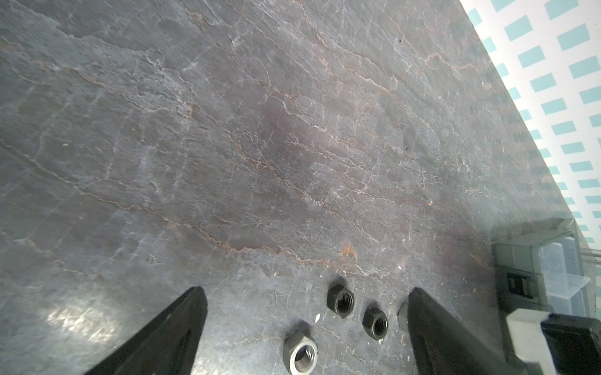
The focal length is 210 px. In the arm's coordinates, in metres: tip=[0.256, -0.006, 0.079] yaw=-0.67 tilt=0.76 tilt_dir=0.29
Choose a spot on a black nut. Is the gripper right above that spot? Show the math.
Black nut: at (341, 297)
Spot straight below the gripper: (256, 266)
Gap right in the image ≈ 0.074 m
Gap up in the image ≈ -0.033 m
Image right, in the arm's axes = (cos(yaw), sin(yaw)) = (cos(-0.67), sin(-0.67)) = (0.784, -0.621)
Image up, in the arm's axes = (-sin(yaw), cos(yaw)) = (0.621, 0.784)
Move = gap right × image right + gap up × image up = 0.074 × (0.784, -0.621) + (-0.033) × (0.621, 0.784) = (0.038, -0.072) m
New position = tip + move = (0.256, -0.006) + (0.038, -0.072) = (0.294, -0.078) m
Distance to move = √(0.038² + (-0.072)²) = 0.081 m
Lined up (within 0.02 m)? 0.081 ≥ 0.02, so no
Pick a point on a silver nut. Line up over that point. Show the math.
Silver nut: at (299, 345)
Spot straight below the gripper: (256, 266)
Gap right in the image ≈ 0.030 m
Gap up in the image ≈ -0.054 m
Image right, in the arm's axes = (cos(yaw), sin(yaw)) = (cos(-0.67), sin(-0.67)) = (0.784, -0.621)
Image up, in the arm's axes = (-sin(yaw), cos(yaw)) = (0.621, 0.784)
Move = gap right × image right + gap up × image up = 0.030 × (0.784, -0.621) + (-0.054) × (0.621, 0.784) = (-0.010, -0.061) m
New position = tip + move = (0.256, -0.006) + (-0.010, -0.061) = (0.246, -0.067) m
Distance to move = √((-0.010)² + (-0.061)²) = 0.062 m
Lined up to begin with (within 0.02 m)? 0.062 ≥ 0.02, so no
